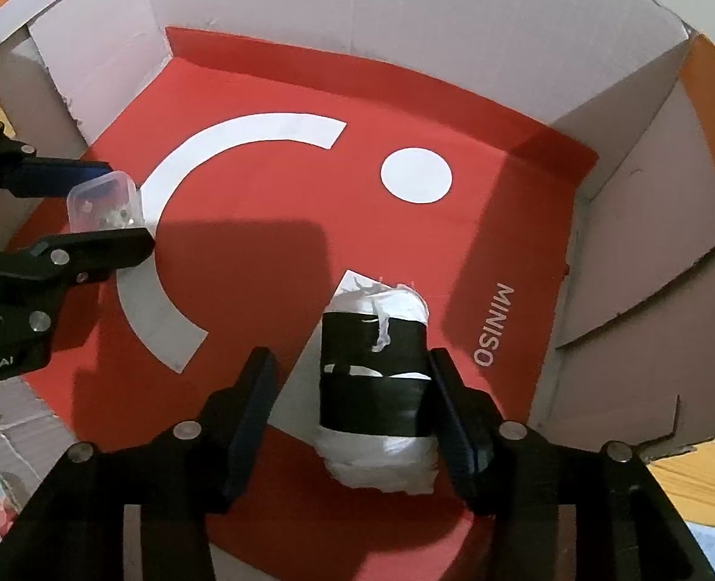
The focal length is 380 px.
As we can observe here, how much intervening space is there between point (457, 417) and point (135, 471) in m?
0.076

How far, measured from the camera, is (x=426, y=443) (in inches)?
4.04

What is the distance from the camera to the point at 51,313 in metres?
0.086

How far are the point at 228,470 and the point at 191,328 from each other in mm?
75

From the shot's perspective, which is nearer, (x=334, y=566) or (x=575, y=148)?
(x=334, y=566)

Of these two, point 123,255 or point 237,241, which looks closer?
point 123,255

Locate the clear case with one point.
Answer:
(104, 206)

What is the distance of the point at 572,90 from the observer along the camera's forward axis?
0.408ft

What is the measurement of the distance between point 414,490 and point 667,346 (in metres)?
0.085

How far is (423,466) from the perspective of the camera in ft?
0.339

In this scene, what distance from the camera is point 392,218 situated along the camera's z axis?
15.1cm

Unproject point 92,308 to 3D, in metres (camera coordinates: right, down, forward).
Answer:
(-0.112, 0.009, 0.132)

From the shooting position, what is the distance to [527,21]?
108 millimetres

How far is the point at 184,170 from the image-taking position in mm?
160

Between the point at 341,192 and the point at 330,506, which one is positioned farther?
the point at 341,192

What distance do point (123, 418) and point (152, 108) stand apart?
0.552 ft

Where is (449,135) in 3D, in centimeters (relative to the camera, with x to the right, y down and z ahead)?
(4.5, -7.4, 16.8)

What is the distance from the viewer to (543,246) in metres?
0.148
